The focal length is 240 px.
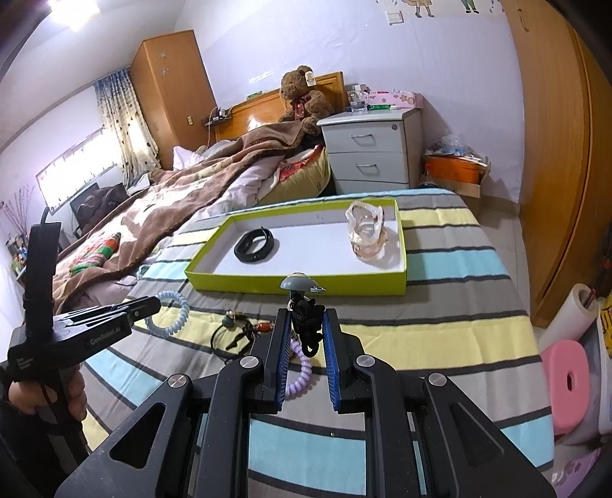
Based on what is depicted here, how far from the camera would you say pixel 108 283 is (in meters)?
0.51

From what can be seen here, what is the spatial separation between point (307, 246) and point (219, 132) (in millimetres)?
2243

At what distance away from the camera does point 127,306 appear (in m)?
0.18

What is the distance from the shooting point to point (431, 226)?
0.29 m

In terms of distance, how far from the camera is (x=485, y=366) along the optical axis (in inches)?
5.33

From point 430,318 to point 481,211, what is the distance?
4.337 feet

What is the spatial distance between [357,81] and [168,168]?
7.105 ft

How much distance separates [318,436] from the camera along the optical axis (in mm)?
138

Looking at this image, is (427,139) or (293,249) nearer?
(293,249)

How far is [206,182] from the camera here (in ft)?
3.47

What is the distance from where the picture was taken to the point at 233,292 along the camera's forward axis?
29.0 cm

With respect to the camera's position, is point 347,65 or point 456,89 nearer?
point 456,89

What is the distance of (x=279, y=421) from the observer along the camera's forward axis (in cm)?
15.4

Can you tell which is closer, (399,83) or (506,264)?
(506,264)

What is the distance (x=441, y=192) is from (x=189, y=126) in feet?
7.57

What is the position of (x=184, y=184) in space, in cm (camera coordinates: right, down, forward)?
(-77.2, -47.2, 132.5)

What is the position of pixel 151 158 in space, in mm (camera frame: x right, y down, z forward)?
(-1804, -1175, 2177)
